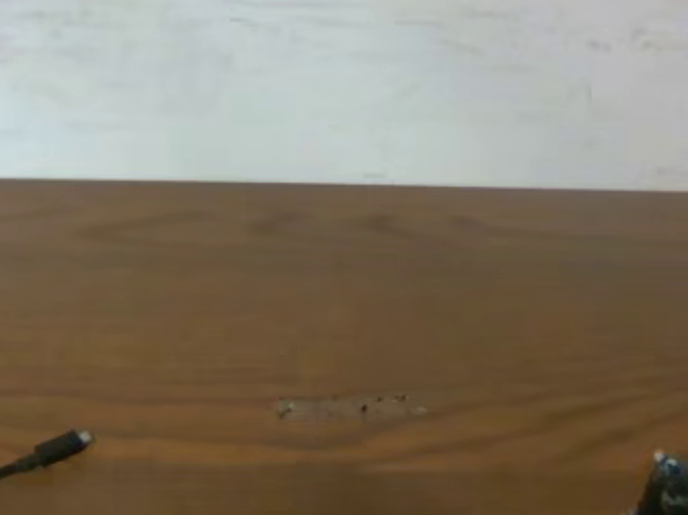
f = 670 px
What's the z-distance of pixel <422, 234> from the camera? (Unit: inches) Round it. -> Approx. 22 in
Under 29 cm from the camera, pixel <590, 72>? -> Nope
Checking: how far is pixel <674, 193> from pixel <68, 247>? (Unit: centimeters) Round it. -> Approx. 54 cm
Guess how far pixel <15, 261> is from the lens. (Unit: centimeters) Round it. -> Approx. 47 cm
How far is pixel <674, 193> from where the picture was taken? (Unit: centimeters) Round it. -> Approx. 65 cm
